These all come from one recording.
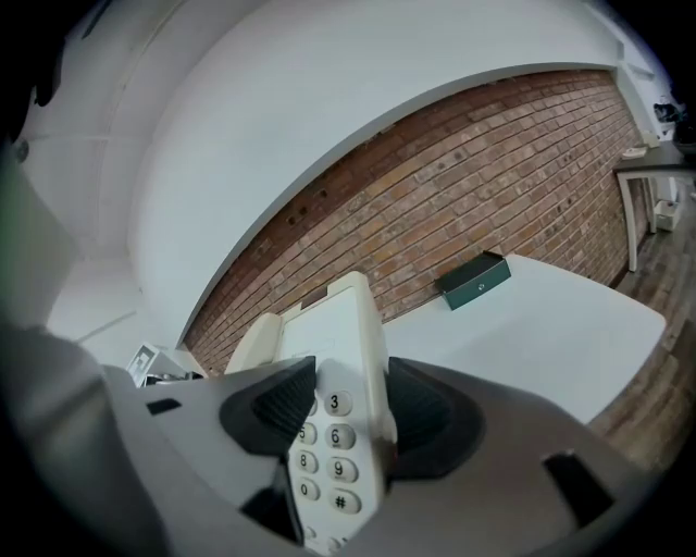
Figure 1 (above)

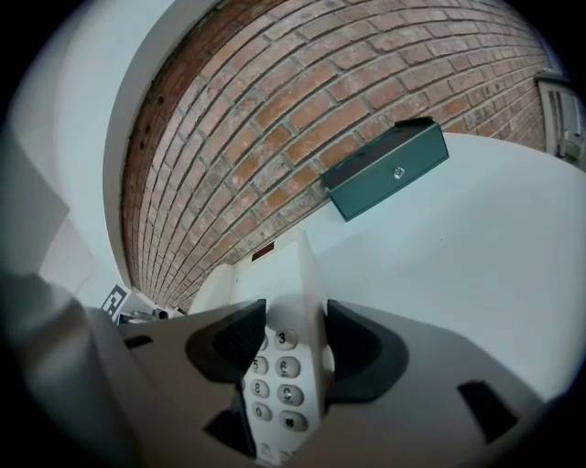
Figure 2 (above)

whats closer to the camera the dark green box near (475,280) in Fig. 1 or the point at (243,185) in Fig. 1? The dark green box near (475,280) in Fig. 1.
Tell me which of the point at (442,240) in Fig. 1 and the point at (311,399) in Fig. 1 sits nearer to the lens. The point at (311,399) in Fig. 1.
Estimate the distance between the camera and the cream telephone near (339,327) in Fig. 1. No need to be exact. Approximately 116 mm.
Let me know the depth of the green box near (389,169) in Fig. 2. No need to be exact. Approximately 187 mm.
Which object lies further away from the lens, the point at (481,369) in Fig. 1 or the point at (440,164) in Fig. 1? The point at (440,164) in Fig. 1.
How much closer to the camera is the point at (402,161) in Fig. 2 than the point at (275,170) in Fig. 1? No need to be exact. 339 mm.
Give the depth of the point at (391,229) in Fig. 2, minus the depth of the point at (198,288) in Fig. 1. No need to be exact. -660 mm.
